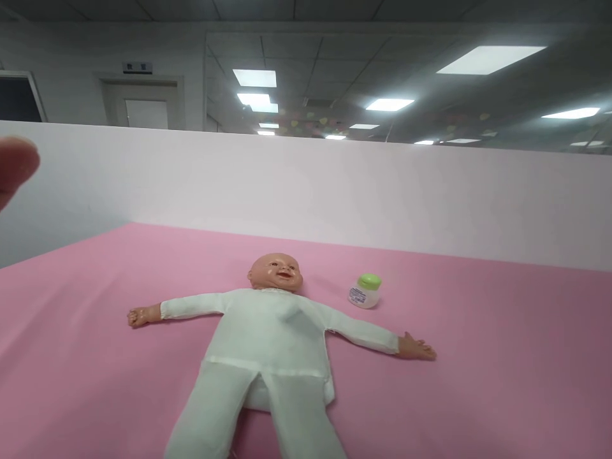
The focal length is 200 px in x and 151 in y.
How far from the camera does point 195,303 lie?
32.6cm

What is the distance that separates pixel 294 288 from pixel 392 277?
39.9 centimetres

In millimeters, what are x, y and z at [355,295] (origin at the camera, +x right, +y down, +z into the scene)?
(101, 192, 478)

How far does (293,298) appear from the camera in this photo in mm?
369

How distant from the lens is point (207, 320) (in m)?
0.335

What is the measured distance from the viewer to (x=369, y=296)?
1.535 feet

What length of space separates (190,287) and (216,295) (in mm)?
104

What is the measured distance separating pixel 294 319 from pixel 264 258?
0.560ft

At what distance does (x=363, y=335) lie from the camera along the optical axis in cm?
36.4

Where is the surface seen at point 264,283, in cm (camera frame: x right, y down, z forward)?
(-8.3, 14.1, 38.3)

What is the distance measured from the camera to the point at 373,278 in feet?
1.546

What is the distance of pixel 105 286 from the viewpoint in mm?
338

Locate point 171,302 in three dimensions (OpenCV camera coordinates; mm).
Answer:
(-239, 177, 309)

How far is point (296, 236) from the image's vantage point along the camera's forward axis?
4.085 feet

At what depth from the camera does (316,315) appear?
35.8 cm
